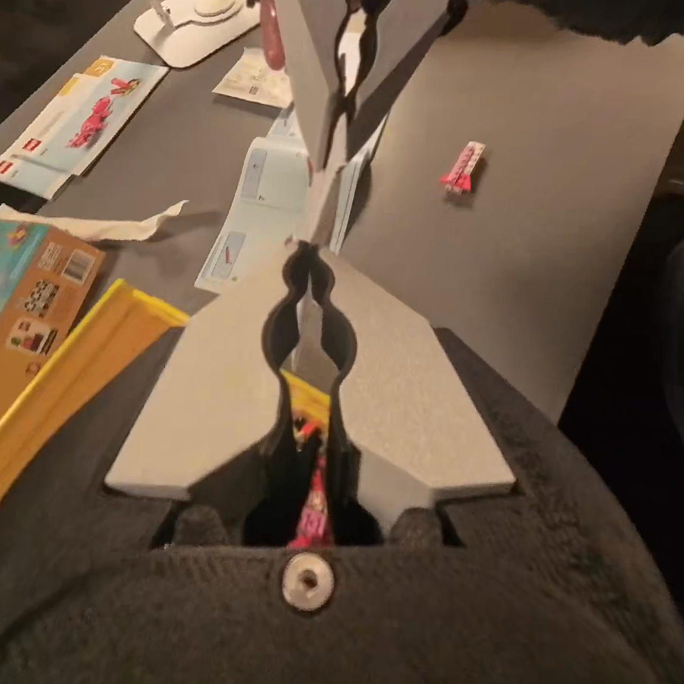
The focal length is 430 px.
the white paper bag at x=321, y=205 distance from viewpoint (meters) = 0.141
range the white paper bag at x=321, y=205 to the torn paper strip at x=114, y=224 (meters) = 0.391
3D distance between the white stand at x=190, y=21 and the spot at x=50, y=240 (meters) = 0.403
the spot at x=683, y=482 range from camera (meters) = 0.397
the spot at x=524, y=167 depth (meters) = 0.416
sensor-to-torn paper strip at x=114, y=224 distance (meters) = 0.435
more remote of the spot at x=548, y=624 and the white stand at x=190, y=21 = white stand at x=190, y=21
